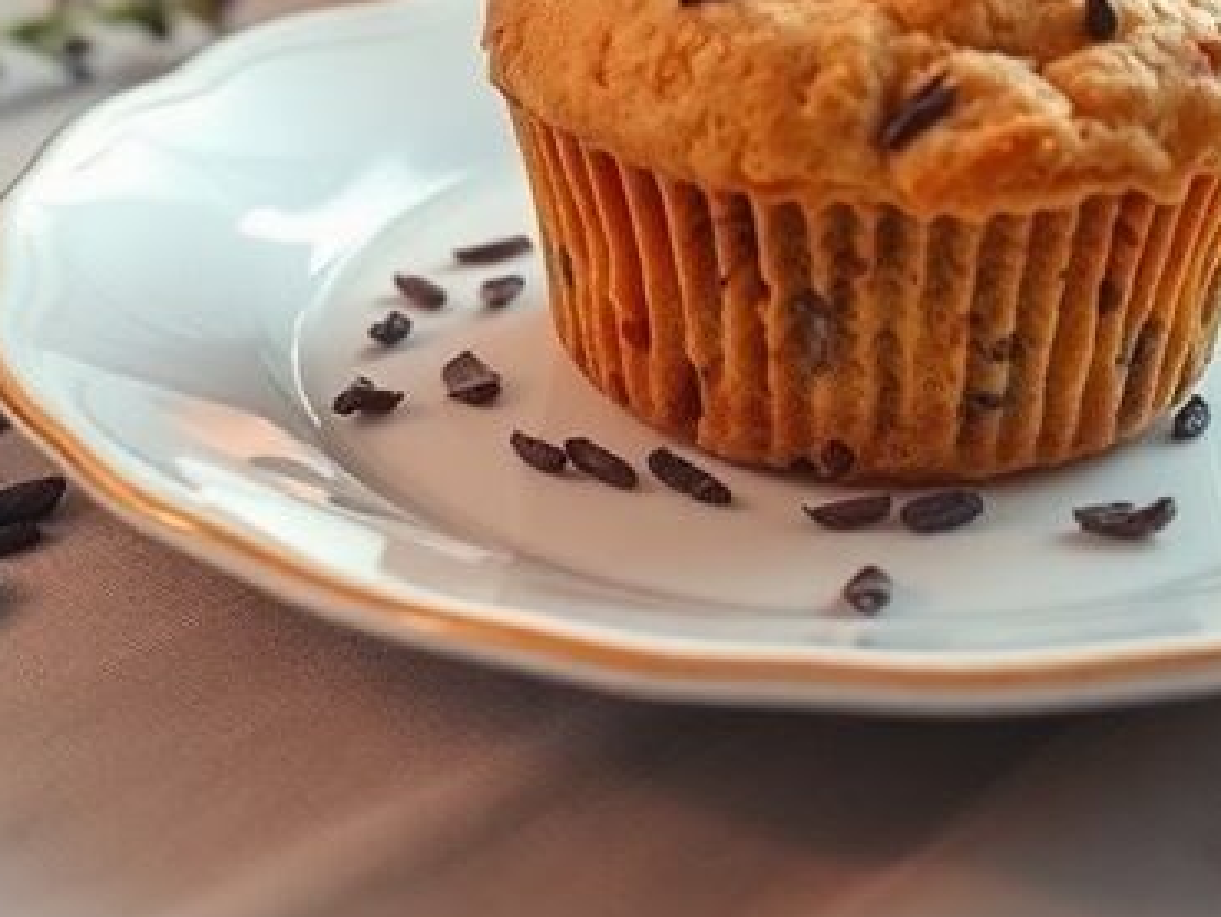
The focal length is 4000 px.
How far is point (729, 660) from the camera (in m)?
0.35
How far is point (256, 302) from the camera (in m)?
0.43
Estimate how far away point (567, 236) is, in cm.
42.1
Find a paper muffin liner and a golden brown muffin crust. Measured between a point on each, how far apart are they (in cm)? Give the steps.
Paper muffin liner: pixel (885, 316), depth ≈ 40.1 cm
Golden brown muffin crust: pixel (904, 14), depth ≈ 39.5 cm
Gap in the image plane ≈ 3.0 cm
Depth gap = 40.1 - 39.5 = 0.6 cm
Straight-line distance = sqrt(gap in the image plane^2 + depth gap^2) = sqrt(3.0^2 + 0.6^2) = 3.1 cm
